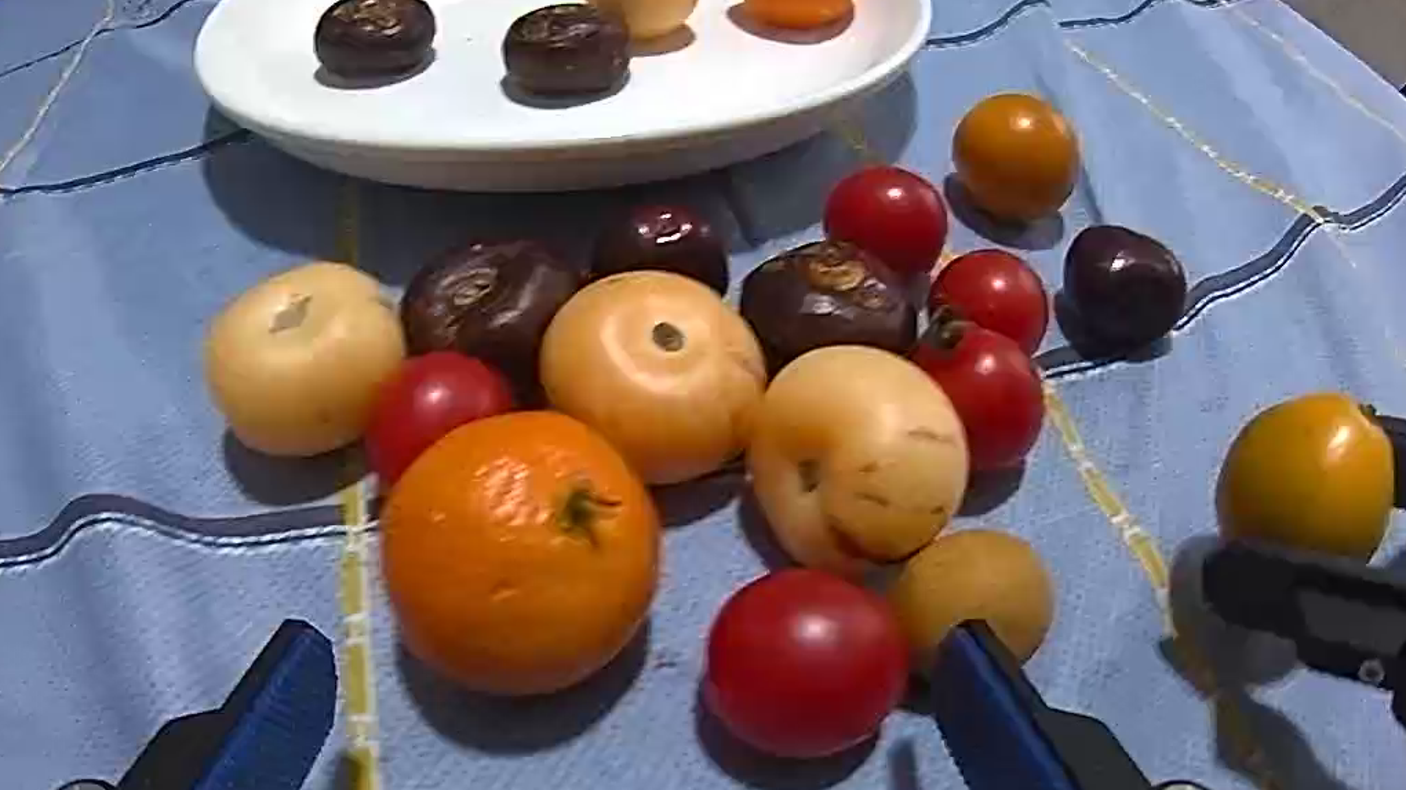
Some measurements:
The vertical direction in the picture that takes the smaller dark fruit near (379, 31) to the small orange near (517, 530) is down.
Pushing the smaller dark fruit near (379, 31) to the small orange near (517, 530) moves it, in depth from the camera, closer
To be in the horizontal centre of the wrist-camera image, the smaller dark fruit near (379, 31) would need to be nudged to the right.
